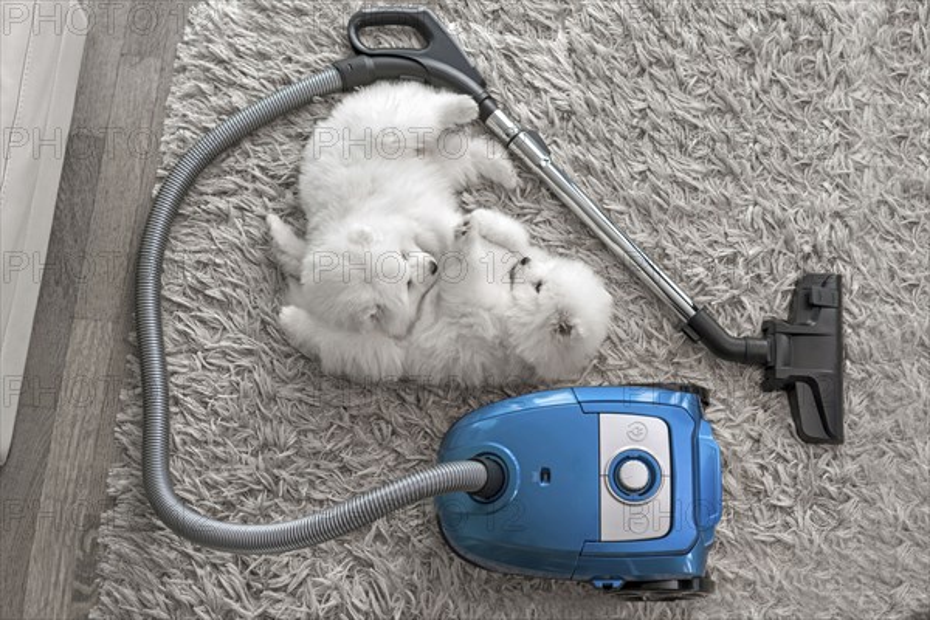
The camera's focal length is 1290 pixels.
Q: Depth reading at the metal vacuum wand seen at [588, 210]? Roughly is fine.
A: 2.0 meters.
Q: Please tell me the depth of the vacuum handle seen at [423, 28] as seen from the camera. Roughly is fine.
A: 2.1 meters.
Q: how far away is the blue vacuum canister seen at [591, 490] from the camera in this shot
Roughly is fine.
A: 1.8 meters.
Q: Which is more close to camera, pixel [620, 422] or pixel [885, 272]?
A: Pixel [620, 422].
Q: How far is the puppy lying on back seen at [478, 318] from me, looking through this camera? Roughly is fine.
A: 1.9 meters.
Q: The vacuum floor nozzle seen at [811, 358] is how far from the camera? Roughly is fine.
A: 2.0 meters.
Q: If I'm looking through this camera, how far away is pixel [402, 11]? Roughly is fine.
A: 2.1 meters.
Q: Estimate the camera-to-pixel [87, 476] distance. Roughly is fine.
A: 2.0 meters.
